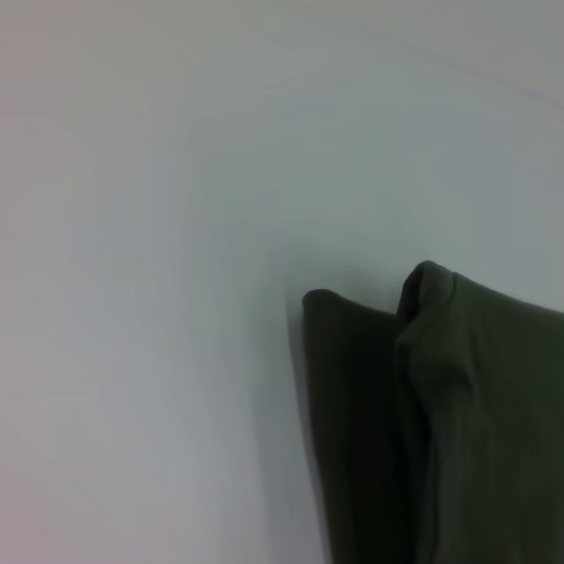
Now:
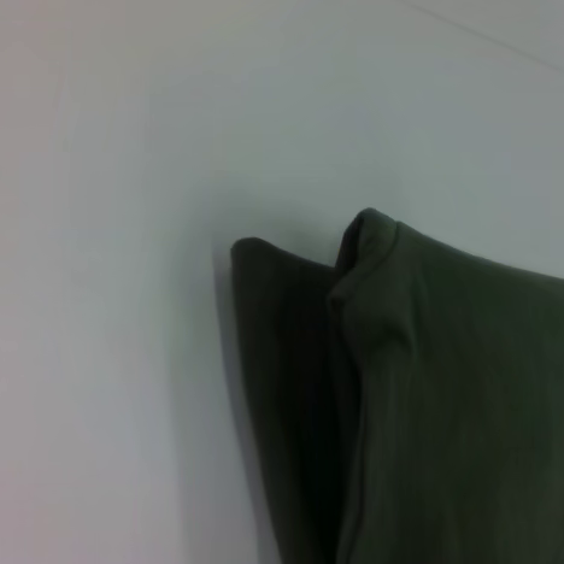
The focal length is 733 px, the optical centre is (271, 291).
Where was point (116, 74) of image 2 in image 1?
[197, 144]
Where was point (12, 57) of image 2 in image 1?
[110, 134]
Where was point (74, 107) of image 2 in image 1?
[163, 176]
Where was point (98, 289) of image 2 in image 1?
[190, 338]
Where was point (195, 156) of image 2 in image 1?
[268, 215]
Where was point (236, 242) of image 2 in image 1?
[307, 294]
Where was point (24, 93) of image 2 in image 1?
[121, 165]
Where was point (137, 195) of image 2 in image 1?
[220, 253]
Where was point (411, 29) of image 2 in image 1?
[456, 90]
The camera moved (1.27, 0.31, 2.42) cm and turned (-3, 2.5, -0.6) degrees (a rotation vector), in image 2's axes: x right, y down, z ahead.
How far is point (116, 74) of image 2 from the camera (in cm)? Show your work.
Match in image 1: (197, 144)
Lens distortion: small
With the camera's turn undone = (197, 144) rotated by (3, -2.5, 0.6) degrees = (165, 102)
Disparity in x = 165 − 116 = 49 px
Pixels from centre = 165 − 271 = -106 px
Depth = (focal length × move right − pixels from centre × move ahead) / disparity = (733 × 1.27 − (-106) × 2.42) / 49 = (930.91 − (-256.52)) / 49 = 1187.43 / 49 = 24.2 cm
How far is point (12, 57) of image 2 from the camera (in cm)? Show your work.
Match in image 1: (110, 134)
Lens distortion: small
With the camera's turn undone = (110, 134) rotated by (3, -2.5, 0.6) degrees = (76, 90)
Disparity in x = 76 − 12 = 64 px
Pixels from centre = 76 − 271 = -195 px
Depth = (focal length × move right − pixels from centre × move ahead) / disparity = (733 × 1.27 − (-195) × 2.42) / 64 = (930.91 − (-471.9)) / 64 = 1402.81 / 64 = 21.9 cm
